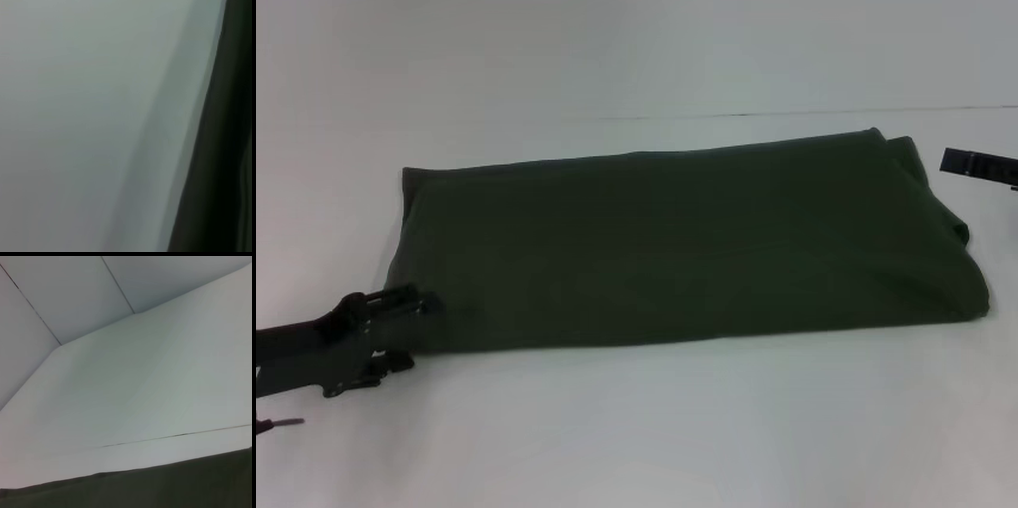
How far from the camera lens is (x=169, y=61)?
211 millimetres

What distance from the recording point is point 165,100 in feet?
0.679

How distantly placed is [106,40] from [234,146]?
61 millimetres

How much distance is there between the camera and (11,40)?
0.523 feet

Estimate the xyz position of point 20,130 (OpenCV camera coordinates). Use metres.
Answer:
(-0.024, 0.001, 0.158)

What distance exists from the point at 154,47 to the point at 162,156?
3.3 centimetres

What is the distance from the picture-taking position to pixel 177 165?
0.207 meters

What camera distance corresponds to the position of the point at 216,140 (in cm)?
21.9

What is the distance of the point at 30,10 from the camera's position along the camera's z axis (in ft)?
0.544

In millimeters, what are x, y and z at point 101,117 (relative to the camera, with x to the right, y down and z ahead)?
(-7, -2, 182)

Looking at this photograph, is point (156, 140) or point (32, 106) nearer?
point (32, 106)

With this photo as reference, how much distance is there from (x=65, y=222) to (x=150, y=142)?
0.043 meters

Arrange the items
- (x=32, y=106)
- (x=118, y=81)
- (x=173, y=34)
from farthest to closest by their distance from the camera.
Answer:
1. (x=173, y=34)
2. (x=118, y=81)
3. (x=32, y=106)

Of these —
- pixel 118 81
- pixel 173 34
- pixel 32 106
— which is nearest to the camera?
pixel 32 106

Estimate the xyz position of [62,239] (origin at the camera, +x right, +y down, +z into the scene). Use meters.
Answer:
(-0.015, 0.027, 0.164)

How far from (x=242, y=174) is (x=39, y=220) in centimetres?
8.3

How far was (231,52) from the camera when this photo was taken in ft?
0.770

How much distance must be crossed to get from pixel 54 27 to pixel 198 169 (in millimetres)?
69

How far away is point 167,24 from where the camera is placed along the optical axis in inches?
8.42

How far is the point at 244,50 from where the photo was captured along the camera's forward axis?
24.2 centimetres

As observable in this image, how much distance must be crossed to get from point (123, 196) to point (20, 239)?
0.039 meters

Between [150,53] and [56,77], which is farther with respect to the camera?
[150,53]
